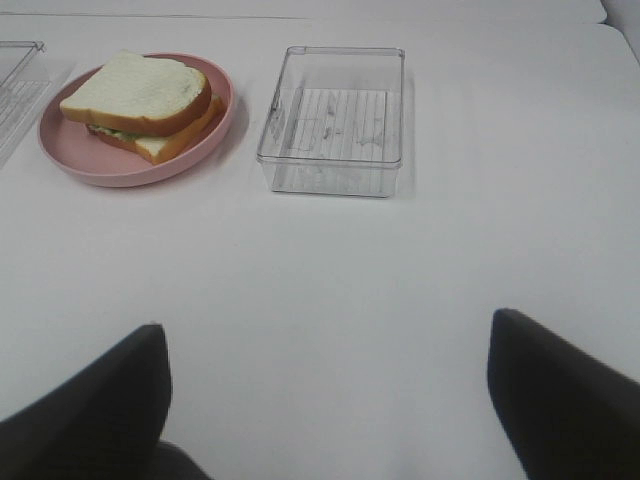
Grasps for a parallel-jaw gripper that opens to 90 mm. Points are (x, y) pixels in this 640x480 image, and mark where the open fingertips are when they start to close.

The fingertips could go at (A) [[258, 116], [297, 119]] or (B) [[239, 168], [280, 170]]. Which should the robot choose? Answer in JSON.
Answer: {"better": "A", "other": "off_balance"}

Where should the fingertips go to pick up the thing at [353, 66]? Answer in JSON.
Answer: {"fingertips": [[256, 120], [299, 116]]}

